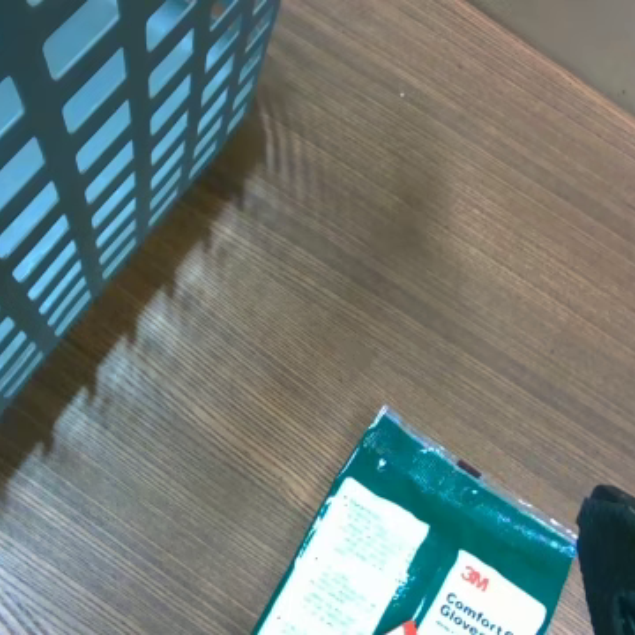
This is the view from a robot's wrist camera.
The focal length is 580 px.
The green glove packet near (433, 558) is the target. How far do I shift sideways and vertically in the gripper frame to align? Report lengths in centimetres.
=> 7.7 centimetres right and 17.4 centimetres down
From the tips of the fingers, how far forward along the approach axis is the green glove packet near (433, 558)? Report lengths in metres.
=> Approx. 0.144 metres
